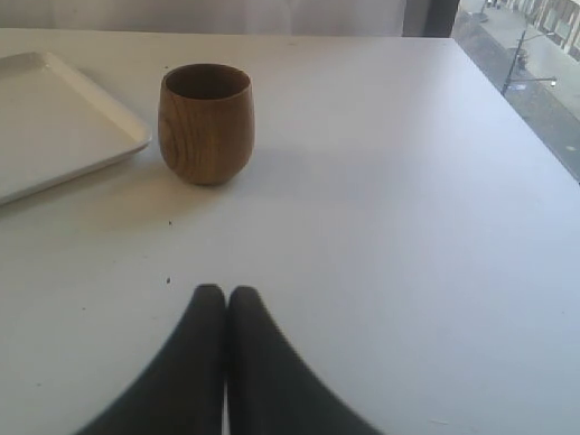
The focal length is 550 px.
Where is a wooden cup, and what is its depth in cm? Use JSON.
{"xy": [205, 128], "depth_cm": 42.0}
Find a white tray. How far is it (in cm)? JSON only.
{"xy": [1, 129], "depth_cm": 52.3}
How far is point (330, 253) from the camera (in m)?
0.399
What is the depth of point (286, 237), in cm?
41.3
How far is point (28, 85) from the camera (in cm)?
59.9
